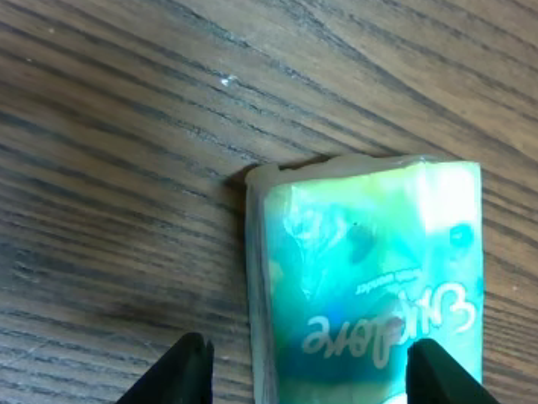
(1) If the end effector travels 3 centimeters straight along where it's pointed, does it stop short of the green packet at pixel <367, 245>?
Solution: no
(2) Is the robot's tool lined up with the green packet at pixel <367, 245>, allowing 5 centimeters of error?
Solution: yes
